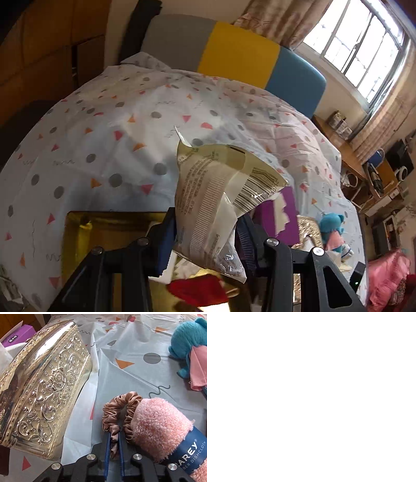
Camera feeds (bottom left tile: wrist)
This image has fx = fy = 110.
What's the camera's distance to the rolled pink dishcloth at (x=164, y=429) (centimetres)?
Approx. 7.7 cm.
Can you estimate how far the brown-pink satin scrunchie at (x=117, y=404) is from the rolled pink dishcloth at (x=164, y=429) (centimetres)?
Approx. 6.0 cm.
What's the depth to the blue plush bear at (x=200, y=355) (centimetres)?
Approx. 10.2 cm.
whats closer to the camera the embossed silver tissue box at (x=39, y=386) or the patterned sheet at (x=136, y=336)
The embossed silver tissue box.
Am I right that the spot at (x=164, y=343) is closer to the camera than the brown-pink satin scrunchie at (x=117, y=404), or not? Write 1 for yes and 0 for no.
0
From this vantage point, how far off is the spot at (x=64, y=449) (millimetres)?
Approx. 103 mm.
